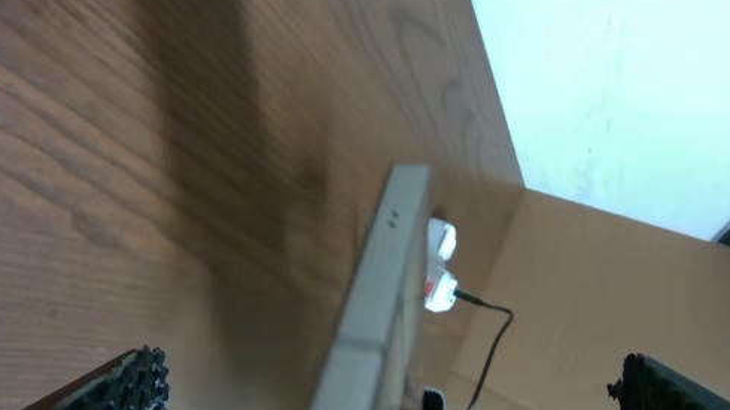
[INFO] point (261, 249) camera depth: 353 mm.
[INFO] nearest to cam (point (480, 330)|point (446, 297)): Point (446, 297).
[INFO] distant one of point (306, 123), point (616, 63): Point (616, 63).
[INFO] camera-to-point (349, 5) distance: 348 mm.
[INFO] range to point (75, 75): 215 mm.
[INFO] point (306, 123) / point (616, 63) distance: 362 mm.
